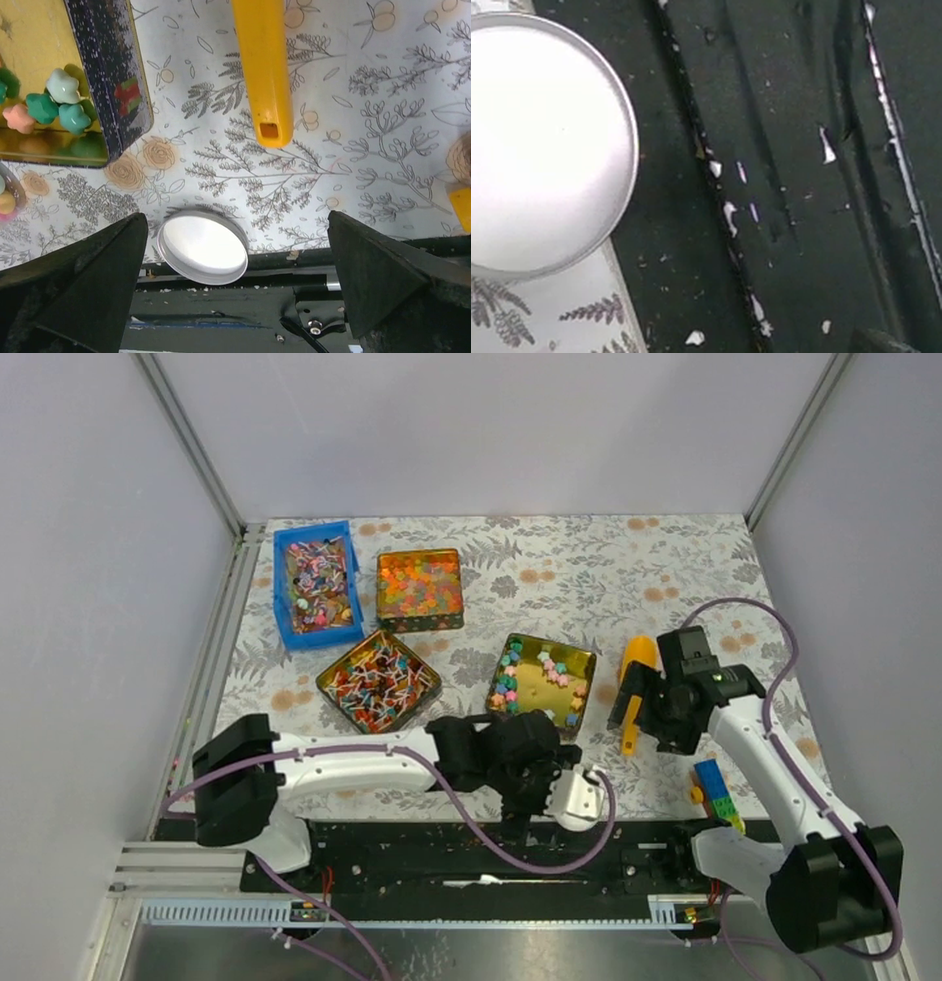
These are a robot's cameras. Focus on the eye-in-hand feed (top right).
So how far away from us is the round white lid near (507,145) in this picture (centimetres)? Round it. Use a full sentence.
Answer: The round white lid near (507,145) appears at a camera distance of 23 centimetres.
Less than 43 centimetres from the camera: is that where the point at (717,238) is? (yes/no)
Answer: Yes.
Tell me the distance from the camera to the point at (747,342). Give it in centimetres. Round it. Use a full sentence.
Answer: Seen from the camera, the point at (747,342) lies at a depth of 25 centimetres.
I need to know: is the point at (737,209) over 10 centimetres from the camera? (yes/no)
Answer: Yes.
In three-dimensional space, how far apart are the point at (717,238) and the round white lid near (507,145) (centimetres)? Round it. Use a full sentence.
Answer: Taking depth into account, the point at (717,238) and the round white lid near (507,145) are 8 centimetres apart.
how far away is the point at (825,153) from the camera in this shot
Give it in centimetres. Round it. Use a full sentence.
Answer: The range from the camera to the point at (825,153) is 24 centimetres.
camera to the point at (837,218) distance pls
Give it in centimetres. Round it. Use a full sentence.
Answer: The camera sees the point at (837,218) at a depth of 24 centimetres.
